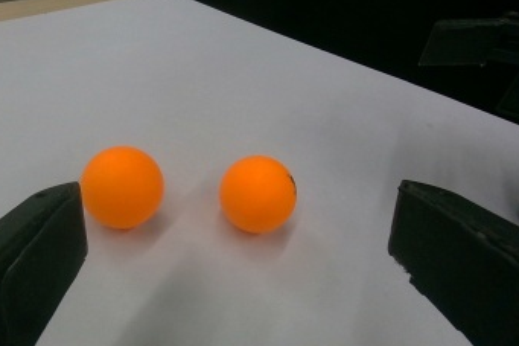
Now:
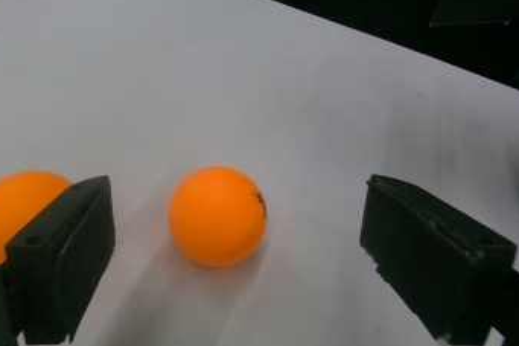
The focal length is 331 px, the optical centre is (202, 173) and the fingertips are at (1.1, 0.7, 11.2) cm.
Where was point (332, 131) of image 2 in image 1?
[349, 146]
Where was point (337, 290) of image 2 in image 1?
[352, 264]
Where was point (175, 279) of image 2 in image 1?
[221, 244]
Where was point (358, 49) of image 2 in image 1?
[369, 82]
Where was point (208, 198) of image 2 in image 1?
[253, 175]
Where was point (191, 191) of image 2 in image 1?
[239, 171]
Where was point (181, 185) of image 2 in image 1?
[232, 168]
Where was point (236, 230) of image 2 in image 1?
[273, 204]
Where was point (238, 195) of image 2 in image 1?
[275, 177]
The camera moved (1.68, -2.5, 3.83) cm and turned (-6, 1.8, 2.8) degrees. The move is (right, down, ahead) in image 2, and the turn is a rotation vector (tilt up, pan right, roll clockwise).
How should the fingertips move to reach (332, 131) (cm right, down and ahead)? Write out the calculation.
In image 1: (349, 146)
Lens distortion: small
With the camera's turn undone = (349, 146) rotated by (6, -1.8, -2.8) degrees = (336, 104)
Parallax in y = 104 - 131 = -27 px
Pixels from centre = 104 - 173 = -69 px
Depth = (focal length * move down - pixels from centre * move ahead) / parallax = (331 * (-2.5) - (-69) * 3.83) / (-27) = (-827.5 - (-264.27)) / (-27) = -563.23 / (-27) = 20.9 cm
Right of the camera = (x - centre x) * depth / focal length = (332 - 202) * 20.9 / 331 = 8.2 cm
Down from the camera = (y - centre y) * depth / focal length = (131 - 173) * 20.9 / 331 = -2.7 cm
Offset = (right, down, depth) - fingertips = (8.2, -2.7, 20.9) - (1.1, 0.7, 11.2) = (7.1, -3.4, 9.7) cm
Between the fingers? no
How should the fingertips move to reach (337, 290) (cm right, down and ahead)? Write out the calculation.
In image 1: (352, 264)
Lens distortion: small
With the camera's turn undone = (352, 264) rotated by (6, -1.8, -2.8) degrees = (340, 220)
Parallax in y = 220 - 290 = -70 px
Pixels from centre = 220 - 173 = 47 px
Depth = (focal length * move down - pixels from centre * move ahead) / parallax = (331 * (-2.5) - 47 * 3.83) / (-70) = (-827.5 - 180.01) / (-70) = -1007.51 / (-70) = 14.4 cm
Right of the camera = (x - centre x) * depth / focal length = (337 - 202) * 14.4 / 331 = 5.9 cm
Down from the camera = (y - centre y) * depth / focal length = (290 - 173) * 14.4 / 331 = 5.1 cm
Offset = (right, down, depth) - fingertips = (5.9, 5.1, 14.4) - (1.1, 0.7, 11.2) = (4.8, 4.4, 3.2) cm
Between the fingers? no
